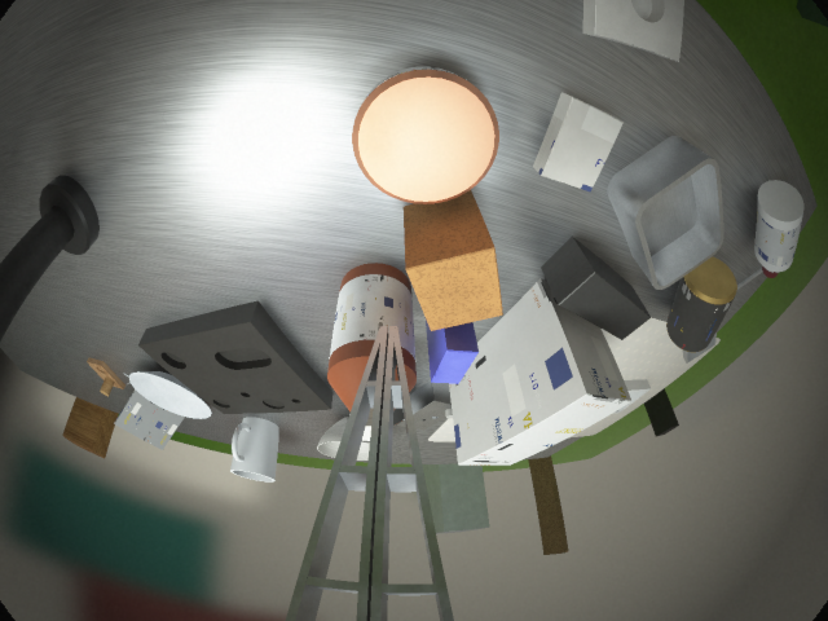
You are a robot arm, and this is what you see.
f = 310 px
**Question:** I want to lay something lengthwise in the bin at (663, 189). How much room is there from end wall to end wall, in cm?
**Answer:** 11

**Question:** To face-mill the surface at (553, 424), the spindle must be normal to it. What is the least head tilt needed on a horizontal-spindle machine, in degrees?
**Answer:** 89

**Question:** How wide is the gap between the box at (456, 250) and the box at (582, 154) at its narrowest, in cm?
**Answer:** 5

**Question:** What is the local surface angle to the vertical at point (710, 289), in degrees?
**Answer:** 0

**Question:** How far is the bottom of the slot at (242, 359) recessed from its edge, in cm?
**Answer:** 1

